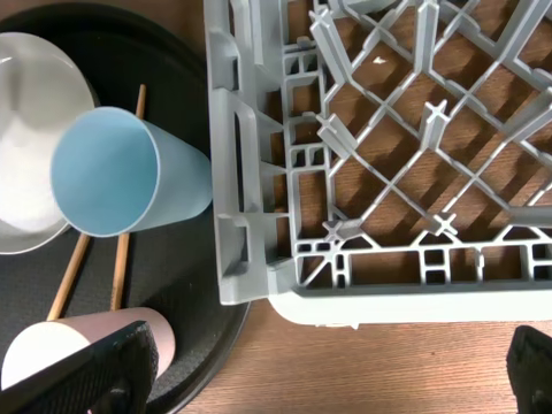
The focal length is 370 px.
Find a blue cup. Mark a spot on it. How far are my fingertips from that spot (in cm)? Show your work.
Where the fingertips would meet: pixel (329, 343), depth ≈ 9.5 cm
Blue cup: pixel (127, 173), depth ≈ 27.0 cm
Ahead = object depth - fingertip depth = 27.0 - 9.5 = 17.5 cm
Right of the fingertips ≈ -14.7 cm
Down from the fingertips ≈ -5.9 cm
Straight-line distance = √(ahead² + right² + down²) = √(17.5² + (-14.7)² + (-5.9)²) = 23.6 cm
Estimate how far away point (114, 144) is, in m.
0.249
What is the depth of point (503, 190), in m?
0.257
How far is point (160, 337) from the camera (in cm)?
28.7
